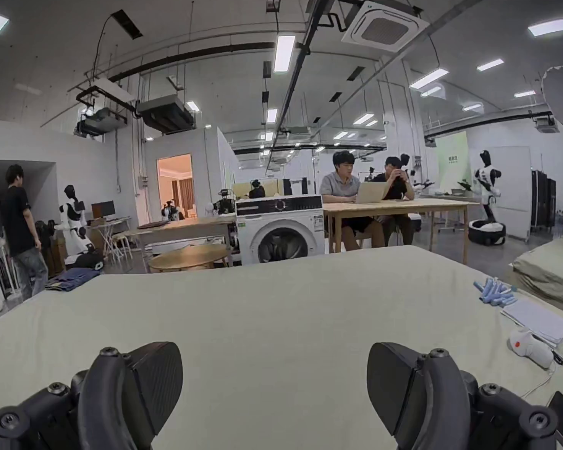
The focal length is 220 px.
The depth of the surface at (419,140) is 5.55 meters.
Out of the surface at (433,230) and the surface at (338,63), the one further from the camera is the surface at (338,63).
From the lens, the surface at (181,314) is about 0.53 meters away.
The 3D distance between the surface at (338,63) and the surface at (419,140) comes to 3.56 meters.
The surface at (412,197) is at a depth of 2.11 meters.
